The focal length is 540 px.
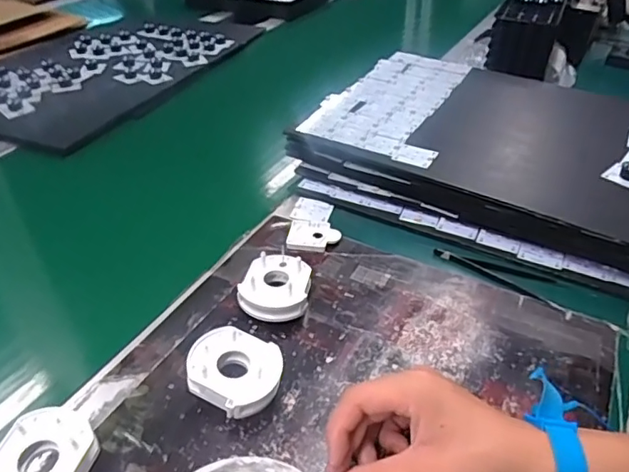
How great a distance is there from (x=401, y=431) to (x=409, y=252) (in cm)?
22.5

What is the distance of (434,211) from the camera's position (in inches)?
23.81

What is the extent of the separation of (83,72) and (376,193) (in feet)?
2.00

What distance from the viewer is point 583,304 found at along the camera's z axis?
1.674 ft

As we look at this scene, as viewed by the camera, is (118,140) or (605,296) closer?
(605,296)

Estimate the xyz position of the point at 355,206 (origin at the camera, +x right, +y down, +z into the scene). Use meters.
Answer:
(0.048, -0.035, 0.631)

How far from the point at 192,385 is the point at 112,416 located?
2.66 inches

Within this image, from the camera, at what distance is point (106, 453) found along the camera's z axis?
1.266ft

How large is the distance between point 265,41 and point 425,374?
35.98 inches

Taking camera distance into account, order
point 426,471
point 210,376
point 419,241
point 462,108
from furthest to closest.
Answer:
point 462,108, point 419,241, point 210,376, point 426,471

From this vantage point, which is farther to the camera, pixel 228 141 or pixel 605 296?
pixel 228 141

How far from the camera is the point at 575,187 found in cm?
59.4

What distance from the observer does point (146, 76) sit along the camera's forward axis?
0.93m

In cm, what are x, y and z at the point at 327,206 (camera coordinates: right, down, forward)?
(1.6, -3.5, 63.2)

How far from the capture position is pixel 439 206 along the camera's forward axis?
59.8 centimetres

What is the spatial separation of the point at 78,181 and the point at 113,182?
0.180 feet

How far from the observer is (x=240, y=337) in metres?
0.43

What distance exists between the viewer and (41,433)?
14.18 inches

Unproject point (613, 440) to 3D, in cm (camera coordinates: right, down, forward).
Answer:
(19.0, 13.1, 34.1)

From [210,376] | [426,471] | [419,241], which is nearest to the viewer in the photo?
[426,471]

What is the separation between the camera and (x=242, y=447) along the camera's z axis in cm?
38.9

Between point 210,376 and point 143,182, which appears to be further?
point 143,182

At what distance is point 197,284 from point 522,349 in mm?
305
